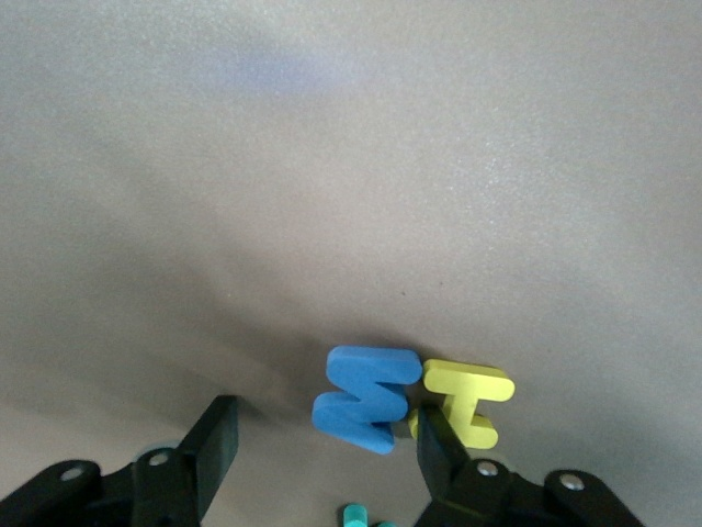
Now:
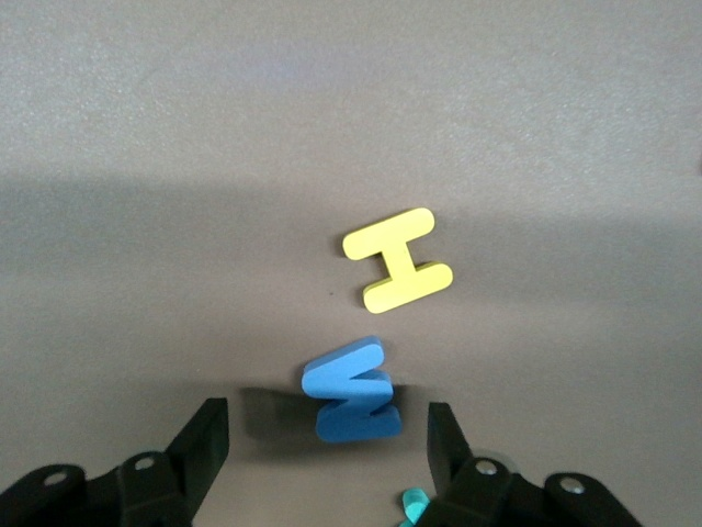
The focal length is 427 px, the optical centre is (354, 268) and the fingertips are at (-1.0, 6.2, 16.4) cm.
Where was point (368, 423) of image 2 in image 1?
[364, 430]
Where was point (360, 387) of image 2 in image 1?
[379, 394]
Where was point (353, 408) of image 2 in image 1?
[361, 410]
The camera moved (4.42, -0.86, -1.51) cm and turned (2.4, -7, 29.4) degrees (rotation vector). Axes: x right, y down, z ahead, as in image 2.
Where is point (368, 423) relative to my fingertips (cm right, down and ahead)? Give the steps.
Match in image 1: (364, 430)
Lens distortion: small
Corrected for the turn = (364, 430) rotated by (-2.4, 7, -29.4) degrees = (501, 414)
Disparity in x = 501 - 368 = 133 px
Pixels from centre = 501 - 354 = 147 px
Depth = (focal length * move right - pixels from centre * move ahead) / disparity = (427 * 4.42 - 147 * (-1.51)) / 133 = (1887.34 - (-221.97)) / 133 = 2109.31 / 133 = 15.9 cm
Right of the camera = (x - centre x) * depth / focal length = (368 - 354) * 15.9 / 427 = 0.5 cm
Down from the camera = (y - centre y) * depth / focal length = (423 - 268) * 15.9 / 427 = 5.8 cm
From the fingertips = (right, down, depth) - fingertips = (0.5, 5.8, 15.9) - (-1.0, 6.2, 16.4) = (1.5, -0.4, -0.5) cm
If I closed now, would that point be between the fingertips? yes
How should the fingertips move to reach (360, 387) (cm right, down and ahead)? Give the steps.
Match in image 1: (379, 394)
Lens distortion: small
Corrected for the turn = (379, 394) rotated by (-2.4, 7, -29.4) degrees = (496, 373)
Disparity in x = 496 - 360 = 136 px
Pixels from centre = 496 - 354 = 142 px
Depth = (focal length * move right - pixels from centre * move ahead) / disparity = (427 * 4.42 - 142 * (-1.51)) / 136 = (1887.34 - (-214.42)) / 136 = 2101.76 / 136 = 15.5 cm
Right of the camera = (x - centre x) * depth / focal length = (360 - 354) * 15.5 / 427 = 0.2 cm
Down from the camera = (y - centre y) * depth / focal length = (387 - 268) * 15.5 / 427 = 4.3 cm
From the fingertips = (right, down, depth) - fingertips = (0.2, 4.3, 15.5) - (-1.0, 6.2, 16.4) = (1.2, -1.9, -0.9) cm
If I closed now, would that point be between the fingertips? no
